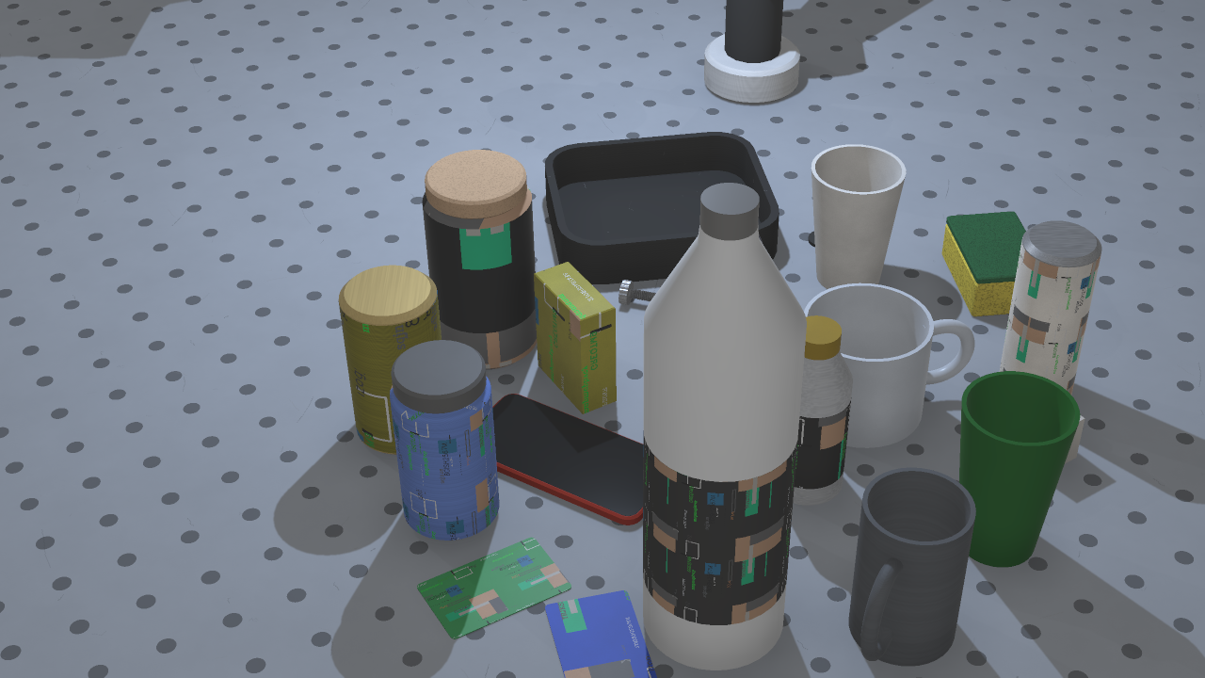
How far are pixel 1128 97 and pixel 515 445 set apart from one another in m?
0.739

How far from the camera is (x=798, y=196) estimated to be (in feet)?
4.629

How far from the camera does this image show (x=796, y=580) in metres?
1.055

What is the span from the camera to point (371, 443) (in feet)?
3.779

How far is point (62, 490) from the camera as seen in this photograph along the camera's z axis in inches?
44.54

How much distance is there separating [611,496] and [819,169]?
0.333 m

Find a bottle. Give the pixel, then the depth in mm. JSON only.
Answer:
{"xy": [720, 442], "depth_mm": 884}

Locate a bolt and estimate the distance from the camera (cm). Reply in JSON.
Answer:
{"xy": [632, 293], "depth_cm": 128.4}

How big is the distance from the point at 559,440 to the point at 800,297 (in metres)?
0.257

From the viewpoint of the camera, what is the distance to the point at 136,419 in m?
1.189

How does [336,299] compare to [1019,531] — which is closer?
[1019,531]

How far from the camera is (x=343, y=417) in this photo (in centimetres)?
118.8

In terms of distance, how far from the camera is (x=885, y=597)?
932mm

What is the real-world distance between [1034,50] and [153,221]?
853 mm

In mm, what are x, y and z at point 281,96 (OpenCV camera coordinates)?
(-304, -230, 1560)

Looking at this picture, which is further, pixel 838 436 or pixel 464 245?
pixel 464 245

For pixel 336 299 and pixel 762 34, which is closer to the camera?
pixel 336 299

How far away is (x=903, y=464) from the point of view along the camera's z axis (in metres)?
1.140

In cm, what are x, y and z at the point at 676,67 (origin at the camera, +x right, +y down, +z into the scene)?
(7.2, -26.3, 159.5)
